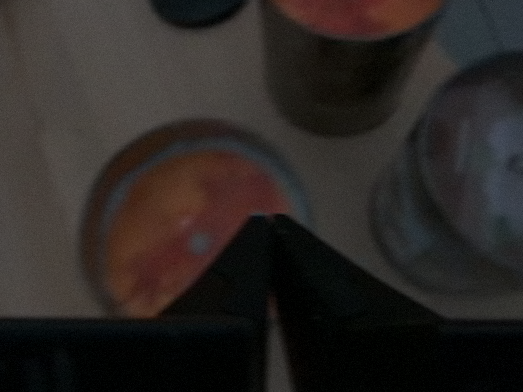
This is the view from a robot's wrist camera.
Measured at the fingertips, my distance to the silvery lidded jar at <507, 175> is 86 millimeters.
